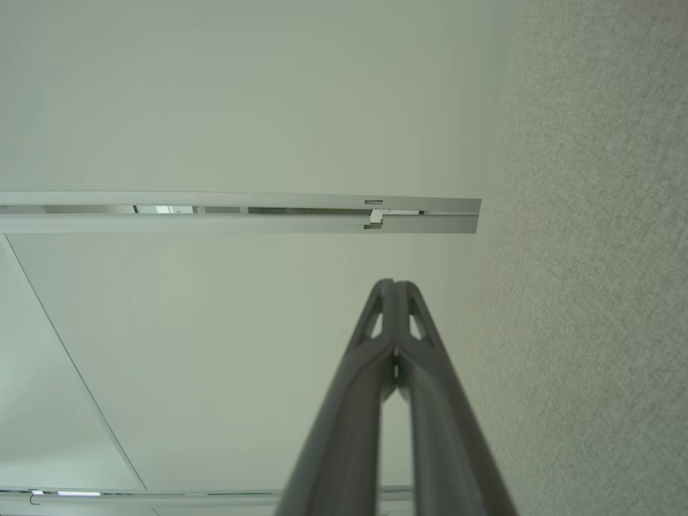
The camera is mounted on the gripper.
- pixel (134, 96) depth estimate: 45.1 cm
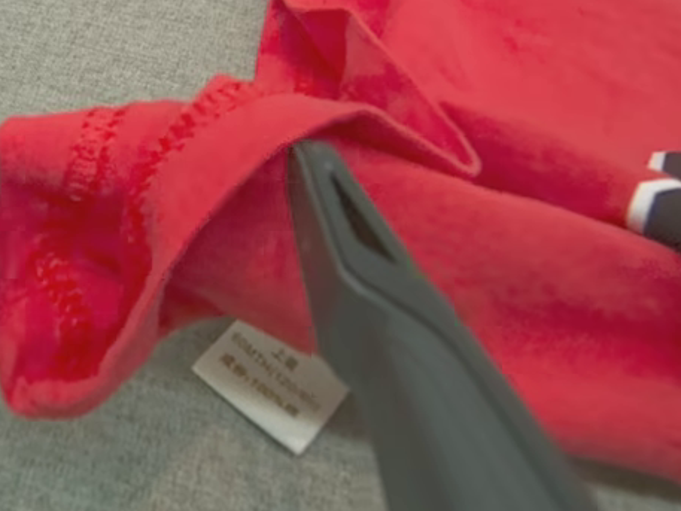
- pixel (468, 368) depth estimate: 7.8 cm
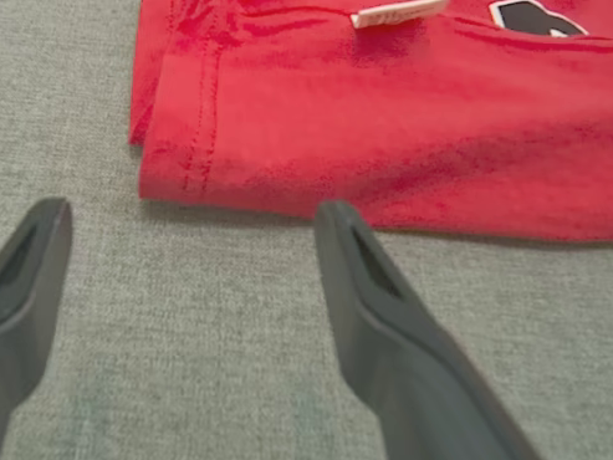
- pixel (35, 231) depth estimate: 8.6 cm
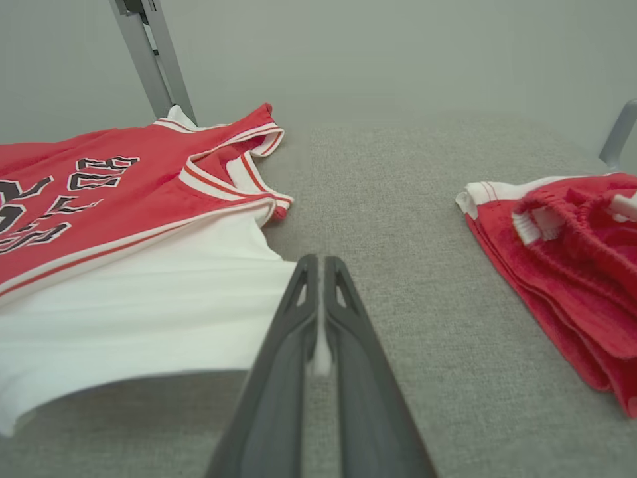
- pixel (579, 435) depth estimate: 13.4 cm
